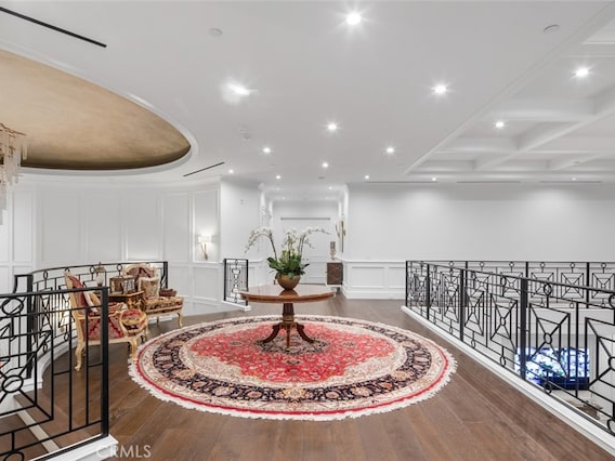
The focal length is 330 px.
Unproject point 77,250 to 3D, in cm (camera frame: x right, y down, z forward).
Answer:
(-595, 52, 852)

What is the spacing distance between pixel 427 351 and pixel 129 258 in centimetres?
777

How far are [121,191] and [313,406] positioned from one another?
820 cm

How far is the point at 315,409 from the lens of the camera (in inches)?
114

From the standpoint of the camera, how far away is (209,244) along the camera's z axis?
8.28m

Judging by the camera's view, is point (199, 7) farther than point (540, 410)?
No

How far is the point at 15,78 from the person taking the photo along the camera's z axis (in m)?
3.81

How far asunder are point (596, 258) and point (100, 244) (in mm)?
12855

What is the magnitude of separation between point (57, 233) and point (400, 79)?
8986 millimetres

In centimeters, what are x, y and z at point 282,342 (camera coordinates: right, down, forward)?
(-36, 159, 474)

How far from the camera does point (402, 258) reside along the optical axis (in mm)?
8778

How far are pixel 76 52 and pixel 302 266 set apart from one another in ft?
10.9

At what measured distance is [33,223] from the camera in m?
8.09

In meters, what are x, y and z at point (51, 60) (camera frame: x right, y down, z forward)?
(-2.24, -1.49, 2.87)

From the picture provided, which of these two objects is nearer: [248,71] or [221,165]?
[248,71]

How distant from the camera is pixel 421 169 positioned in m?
7.85

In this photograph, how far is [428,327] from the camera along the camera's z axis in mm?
5651

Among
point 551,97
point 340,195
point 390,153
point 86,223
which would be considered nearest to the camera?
point 551,97

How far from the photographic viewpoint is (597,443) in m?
2.43

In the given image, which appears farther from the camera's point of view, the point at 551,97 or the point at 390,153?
the point at 390,153

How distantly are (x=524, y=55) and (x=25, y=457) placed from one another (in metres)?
5.11

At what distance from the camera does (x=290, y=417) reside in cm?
278

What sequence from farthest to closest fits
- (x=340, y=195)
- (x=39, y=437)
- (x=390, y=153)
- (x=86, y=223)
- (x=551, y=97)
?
(x=340, y=195) → (x=86, y=223) → (x=390, y=153) → (x=551, y=97) → (x=39, y=437)
